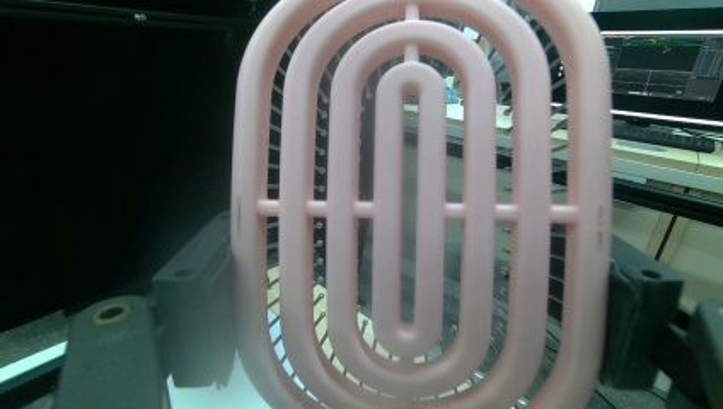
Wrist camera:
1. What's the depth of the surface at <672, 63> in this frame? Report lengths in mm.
1219 millimeters from the camera.
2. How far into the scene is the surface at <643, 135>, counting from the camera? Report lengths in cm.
Roughly 120.4 centimeters from the viewpoint.
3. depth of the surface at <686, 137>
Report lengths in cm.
Roughly 117.5 centimeters from the viewpoint.
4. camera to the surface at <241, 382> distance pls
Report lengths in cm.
The camera is 36.3 centimeters from the surface at <241, 382>.
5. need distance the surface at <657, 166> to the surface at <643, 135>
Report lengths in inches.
Somewhere around 9.8 inches.
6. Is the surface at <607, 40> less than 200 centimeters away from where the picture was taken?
Yes.
